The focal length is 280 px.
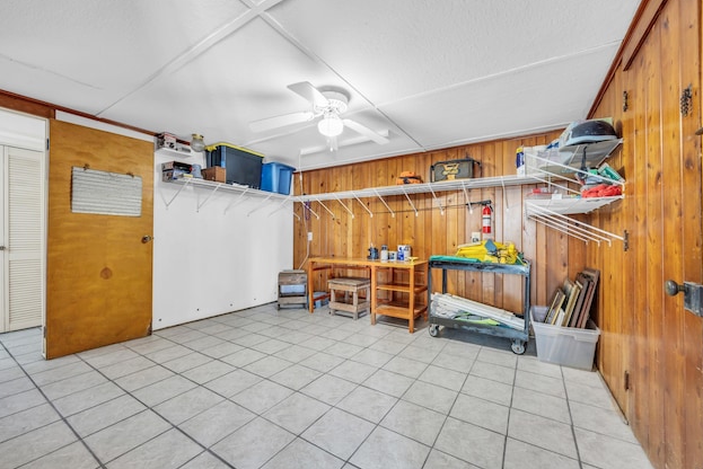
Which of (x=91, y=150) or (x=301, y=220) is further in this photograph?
(x=301, y=220)

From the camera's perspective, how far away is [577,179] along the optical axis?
8.05 ft

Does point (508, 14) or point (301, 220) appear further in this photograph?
point (301, 220)

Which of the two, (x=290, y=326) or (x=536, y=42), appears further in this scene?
(x=290, y=326)

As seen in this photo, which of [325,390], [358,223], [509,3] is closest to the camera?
[509,3]

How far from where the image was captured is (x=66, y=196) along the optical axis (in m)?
2.62

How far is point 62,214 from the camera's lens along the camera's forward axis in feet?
8.54

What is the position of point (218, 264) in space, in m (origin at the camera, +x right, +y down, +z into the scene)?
(-1.88, 0.42, 3.97)

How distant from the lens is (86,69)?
1.99m

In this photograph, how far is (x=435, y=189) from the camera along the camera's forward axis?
3651 mm

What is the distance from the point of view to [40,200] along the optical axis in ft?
11.6

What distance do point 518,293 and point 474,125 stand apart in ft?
6.39

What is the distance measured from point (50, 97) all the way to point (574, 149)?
166 inches

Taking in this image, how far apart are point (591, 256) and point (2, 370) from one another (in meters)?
5.20

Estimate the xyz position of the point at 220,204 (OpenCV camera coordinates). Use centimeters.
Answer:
(-185, -42, 397)

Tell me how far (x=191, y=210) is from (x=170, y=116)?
124 centimetres

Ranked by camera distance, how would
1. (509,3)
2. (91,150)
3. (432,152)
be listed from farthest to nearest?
(432,152) > (91,150) > (509,3)

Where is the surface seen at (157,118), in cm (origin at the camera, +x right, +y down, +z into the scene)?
(-197, -117, 285)

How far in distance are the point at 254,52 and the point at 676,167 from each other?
7.31ft

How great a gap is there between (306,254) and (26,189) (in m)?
3.63

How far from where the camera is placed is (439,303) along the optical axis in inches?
125

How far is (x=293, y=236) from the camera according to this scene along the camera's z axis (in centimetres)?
515

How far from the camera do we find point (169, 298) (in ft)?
11.2
